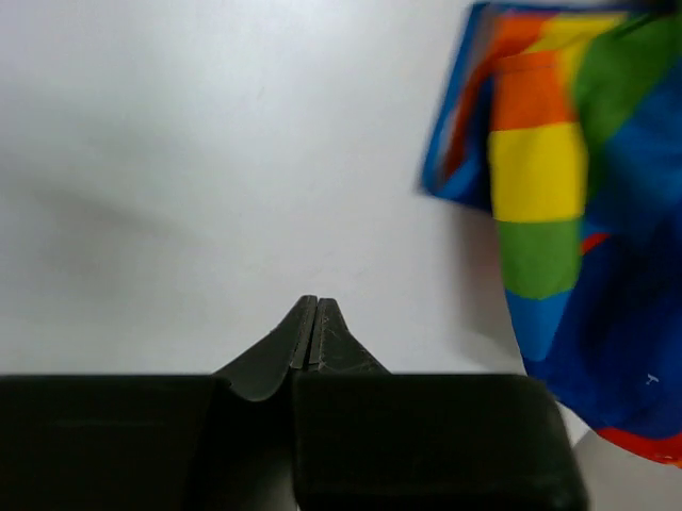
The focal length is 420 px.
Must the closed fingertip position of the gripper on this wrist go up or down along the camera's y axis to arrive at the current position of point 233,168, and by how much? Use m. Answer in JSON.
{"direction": "up", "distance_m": 0.078}

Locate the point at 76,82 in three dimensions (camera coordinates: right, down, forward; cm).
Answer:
(-14.1, -9.8, 22.8)

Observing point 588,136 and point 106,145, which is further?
point 588,136

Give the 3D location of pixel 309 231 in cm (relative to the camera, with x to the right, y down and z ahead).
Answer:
(-1.8, -2.2, 33.0)

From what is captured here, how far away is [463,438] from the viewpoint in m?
0.031

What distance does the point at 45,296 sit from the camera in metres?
0.275

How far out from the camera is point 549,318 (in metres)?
0.351

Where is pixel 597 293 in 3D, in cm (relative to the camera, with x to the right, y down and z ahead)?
(23.8, 3.0, 37.3)

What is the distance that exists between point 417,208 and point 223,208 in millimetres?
164

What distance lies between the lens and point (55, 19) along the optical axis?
21.2 centimetres

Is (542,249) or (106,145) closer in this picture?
(106,145)

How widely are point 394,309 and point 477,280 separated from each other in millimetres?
99

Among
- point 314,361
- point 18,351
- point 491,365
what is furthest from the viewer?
point 491,365

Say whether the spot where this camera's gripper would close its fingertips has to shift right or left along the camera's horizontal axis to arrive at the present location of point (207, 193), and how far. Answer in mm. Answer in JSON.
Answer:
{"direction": "left", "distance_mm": 80}

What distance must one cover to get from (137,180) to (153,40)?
0.270 ft

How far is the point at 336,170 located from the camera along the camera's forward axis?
1.030 feet

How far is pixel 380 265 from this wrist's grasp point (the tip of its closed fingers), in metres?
0.231

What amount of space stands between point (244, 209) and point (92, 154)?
0.100m

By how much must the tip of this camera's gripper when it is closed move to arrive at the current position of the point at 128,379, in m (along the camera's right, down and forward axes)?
(-0.012, -0.007, -0.115)

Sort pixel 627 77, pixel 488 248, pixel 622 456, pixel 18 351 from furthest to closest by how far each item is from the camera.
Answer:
pixel 622 456, pixel 488 248, pixel 627 77, pixel 18 351

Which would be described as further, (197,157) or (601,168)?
(601,168)

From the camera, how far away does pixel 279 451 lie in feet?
0.185

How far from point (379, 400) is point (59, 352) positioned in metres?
0.336

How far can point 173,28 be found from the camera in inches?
9.18

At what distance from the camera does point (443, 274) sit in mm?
411

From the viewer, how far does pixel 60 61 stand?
22.1cm

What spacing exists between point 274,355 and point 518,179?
0.272m
